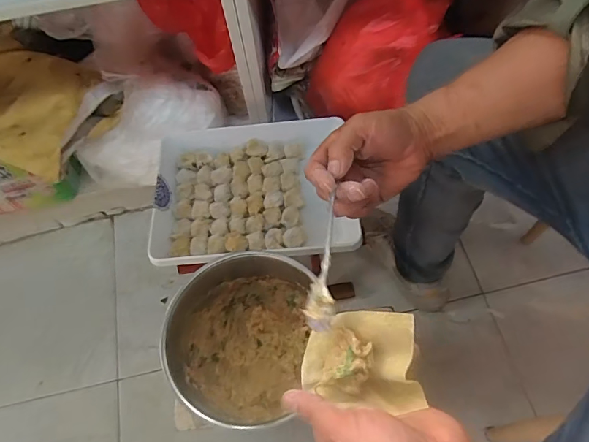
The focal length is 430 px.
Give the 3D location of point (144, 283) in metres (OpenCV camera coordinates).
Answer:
(-0.336, 0.139, 0.963)

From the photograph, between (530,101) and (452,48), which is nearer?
(530,101)

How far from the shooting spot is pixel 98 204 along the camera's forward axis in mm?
1013

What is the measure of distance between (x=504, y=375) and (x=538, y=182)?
1.775 feet

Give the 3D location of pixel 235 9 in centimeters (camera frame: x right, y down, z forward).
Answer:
(-8.6, -31.1, 63.4)

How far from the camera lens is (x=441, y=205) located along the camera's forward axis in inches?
26.03

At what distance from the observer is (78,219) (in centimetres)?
103.3

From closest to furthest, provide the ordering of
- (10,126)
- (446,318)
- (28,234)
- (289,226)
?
1. (289,226)
2. (10,126)
3. (446,318)
4. (28,234)

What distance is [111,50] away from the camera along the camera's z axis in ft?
3.055

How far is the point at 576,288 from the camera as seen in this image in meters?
0.916

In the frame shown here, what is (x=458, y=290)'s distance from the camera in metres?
0.936

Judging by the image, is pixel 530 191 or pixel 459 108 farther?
pixel 530 191

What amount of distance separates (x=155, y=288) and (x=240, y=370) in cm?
51.5

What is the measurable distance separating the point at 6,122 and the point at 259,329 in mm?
664

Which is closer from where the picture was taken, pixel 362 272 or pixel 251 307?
pixel 251 307

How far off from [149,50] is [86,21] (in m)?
0.159

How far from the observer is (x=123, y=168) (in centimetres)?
89.7

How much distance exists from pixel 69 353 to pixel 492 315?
901 mm

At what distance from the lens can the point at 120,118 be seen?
34.53 inches

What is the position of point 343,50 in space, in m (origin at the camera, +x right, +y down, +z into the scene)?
(0.086, -0.300, 0.760)

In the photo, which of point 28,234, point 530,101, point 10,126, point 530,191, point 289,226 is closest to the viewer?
point 530,101

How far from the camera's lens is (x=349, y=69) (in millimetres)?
751

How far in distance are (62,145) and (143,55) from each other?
1.070 feet
